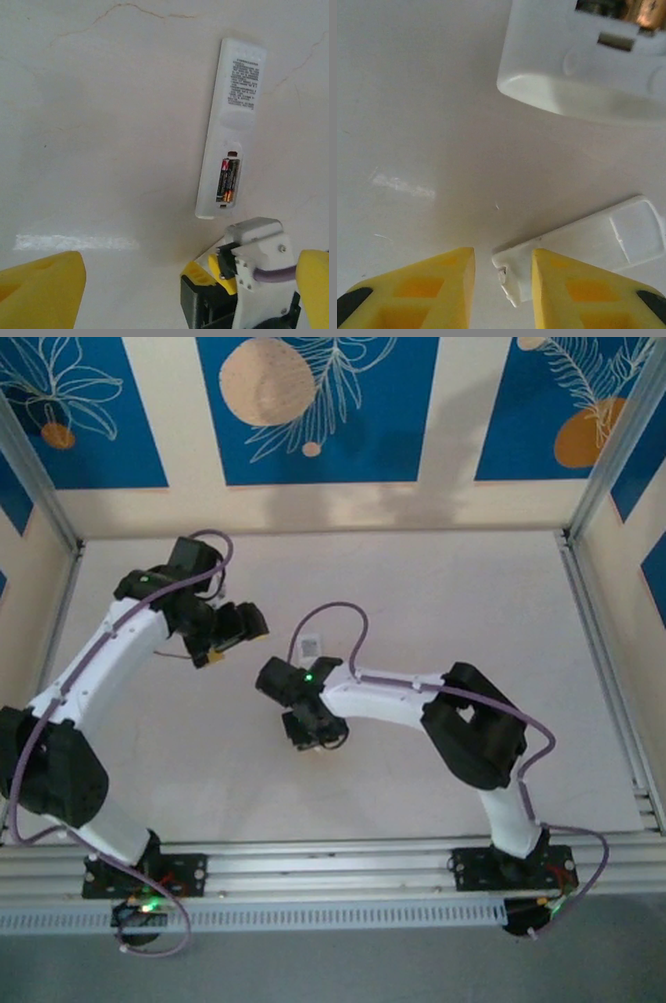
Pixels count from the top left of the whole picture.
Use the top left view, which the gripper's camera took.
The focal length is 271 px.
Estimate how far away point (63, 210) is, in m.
0.24
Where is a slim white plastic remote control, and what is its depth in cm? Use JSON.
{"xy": [234, 130], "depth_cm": 26.7}
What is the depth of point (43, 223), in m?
0.23
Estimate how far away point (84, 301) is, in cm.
26.8
